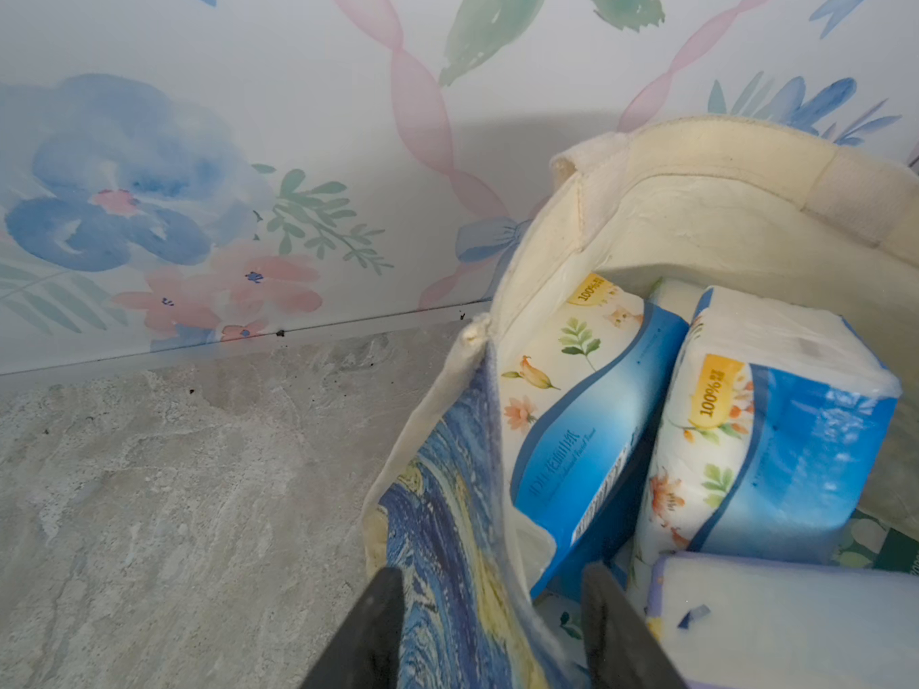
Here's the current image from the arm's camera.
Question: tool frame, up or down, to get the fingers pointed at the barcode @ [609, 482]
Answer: down

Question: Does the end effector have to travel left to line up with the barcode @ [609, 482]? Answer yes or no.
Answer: no

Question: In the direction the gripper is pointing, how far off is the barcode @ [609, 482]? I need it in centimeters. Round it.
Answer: 7

